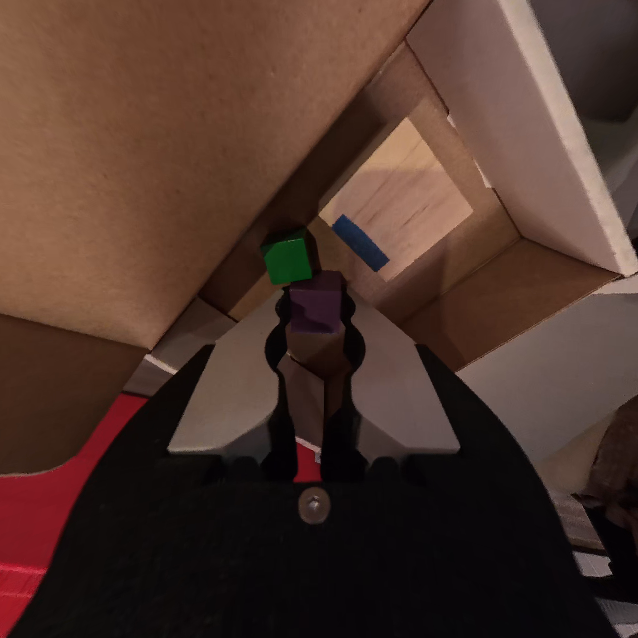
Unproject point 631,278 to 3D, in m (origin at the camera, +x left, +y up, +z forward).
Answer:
(-0.107, 0.014, 0.092)

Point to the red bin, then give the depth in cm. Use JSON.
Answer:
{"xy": [41, 517], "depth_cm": 12.9}

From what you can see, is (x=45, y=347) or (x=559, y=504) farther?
(x=559, y=504)

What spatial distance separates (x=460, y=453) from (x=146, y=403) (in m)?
0.082

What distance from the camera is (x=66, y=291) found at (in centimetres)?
8.3

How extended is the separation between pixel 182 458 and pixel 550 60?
124 millimetres

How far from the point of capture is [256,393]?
77 mm

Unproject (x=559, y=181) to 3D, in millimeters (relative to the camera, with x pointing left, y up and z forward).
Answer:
(-74, 43, 83)

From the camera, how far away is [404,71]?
4.04 inches

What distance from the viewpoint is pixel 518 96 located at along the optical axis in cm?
7.2

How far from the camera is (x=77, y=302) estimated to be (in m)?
0.086

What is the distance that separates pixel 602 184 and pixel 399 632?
113mm

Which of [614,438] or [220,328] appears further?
[614,438]

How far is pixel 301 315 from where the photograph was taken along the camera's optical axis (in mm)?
133

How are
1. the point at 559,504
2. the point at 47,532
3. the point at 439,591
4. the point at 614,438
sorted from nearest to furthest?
the point at 439,591 → the point at 47,532 → the point at 614,438 → the point at 559,504

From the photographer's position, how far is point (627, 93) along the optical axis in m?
0.105

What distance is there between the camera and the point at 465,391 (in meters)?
0.078

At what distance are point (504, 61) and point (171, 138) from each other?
3.30 inches
